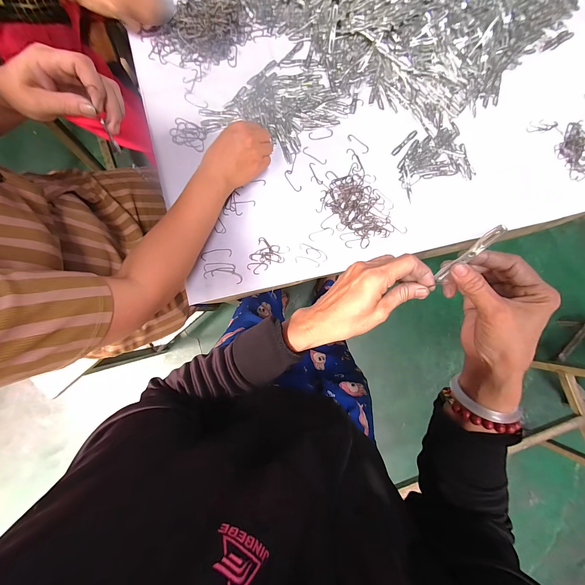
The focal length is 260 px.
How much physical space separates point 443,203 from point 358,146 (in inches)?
7.33

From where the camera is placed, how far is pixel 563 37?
0.512m

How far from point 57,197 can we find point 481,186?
69.9 cm

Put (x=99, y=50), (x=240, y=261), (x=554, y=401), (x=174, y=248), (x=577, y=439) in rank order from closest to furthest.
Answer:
(x=174, y=248), (x=240, y=261), (x=99, y=50), (x=577, y=439), (x=554, y=401)

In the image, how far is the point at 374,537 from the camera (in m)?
0.213

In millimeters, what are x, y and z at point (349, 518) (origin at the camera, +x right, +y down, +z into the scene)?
(49, 194, 221)

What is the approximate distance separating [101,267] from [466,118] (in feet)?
2.257

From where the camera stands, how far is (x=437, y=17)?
458 millimetres

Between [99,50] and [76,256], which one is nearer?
[76,256]

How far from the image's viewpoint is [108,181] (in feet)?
1.650

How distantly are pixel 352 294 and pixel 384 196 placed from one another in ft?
0.976

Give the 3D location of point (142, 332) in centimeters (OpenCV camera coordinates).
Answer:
(-25.8, 6.9, 44.4)

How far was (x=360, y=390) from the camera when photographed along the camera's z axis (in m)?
0.518

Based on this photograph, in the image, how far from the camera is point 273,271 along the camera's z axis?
1.416ft

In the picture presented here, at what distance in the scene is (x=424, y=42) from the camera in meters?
0.466

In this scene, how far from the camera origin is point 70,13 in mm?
551

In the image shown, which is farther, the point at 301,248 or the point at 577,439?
the point at 577,439

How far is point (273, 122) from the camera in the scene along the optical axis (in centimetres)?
44.6

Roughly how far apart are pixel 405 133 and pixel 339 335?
1.405ft

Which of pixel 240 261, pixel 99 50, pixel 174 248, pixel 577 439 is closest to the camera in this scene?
pixel 174 248

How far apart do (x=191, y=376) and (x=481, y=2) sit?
0.779m

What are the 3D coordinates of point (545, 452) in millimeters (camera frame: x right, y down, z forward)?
(1243, 786, 1268)
